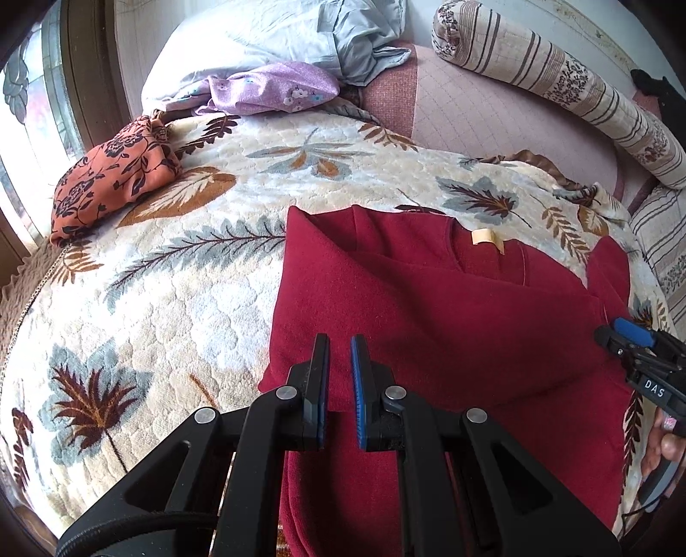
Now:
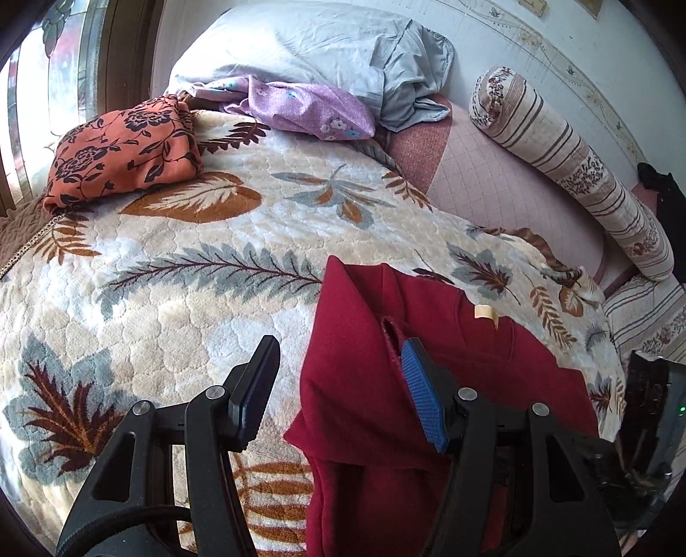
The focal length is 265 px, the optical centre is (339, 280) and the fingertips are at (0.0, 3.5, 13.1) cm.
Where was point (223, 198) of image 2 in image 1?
[201, 188]
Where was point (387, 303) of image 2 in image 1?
[363, 241]
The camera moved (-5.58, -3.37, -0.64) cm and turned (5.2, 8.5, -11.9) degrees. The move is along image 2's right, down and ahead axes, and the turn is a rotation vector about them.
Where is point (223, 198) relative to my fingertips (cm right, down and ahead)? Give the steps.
Same point in image 1: (201, 188)
Lens distortion: too large to triangulate
Depth by eye ≈ 28.3 cm
Right of the camera ≈ -13.8 cm
Down from the camera ≈ -9.8 cm
From the fingertips = (right, down, depth) - fingertips = (-13.8, -9.8, 28.3) - (0.0, 3.5, 13.1) = (-13.8, -13.3, 15.2) cm
Between the fingers? no
